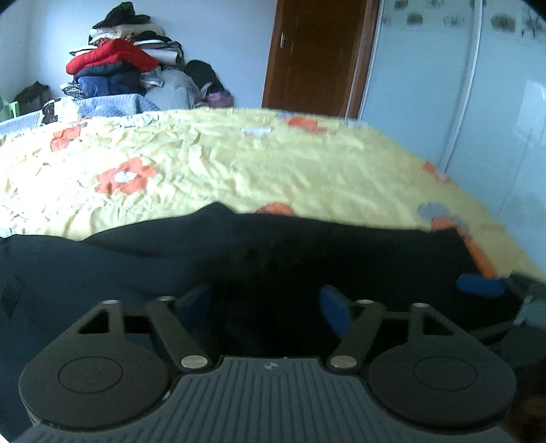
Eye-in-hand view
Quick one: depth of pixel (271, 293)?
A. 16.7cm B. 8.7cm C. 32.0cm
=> A.
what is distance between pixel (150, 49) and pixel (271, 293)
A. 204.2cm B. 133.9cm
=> A.
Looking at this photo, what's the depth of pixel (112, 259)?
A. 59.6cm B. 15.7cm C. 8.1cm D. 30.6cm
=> B.
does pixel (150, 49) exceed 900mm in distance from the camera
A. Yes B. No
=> A.
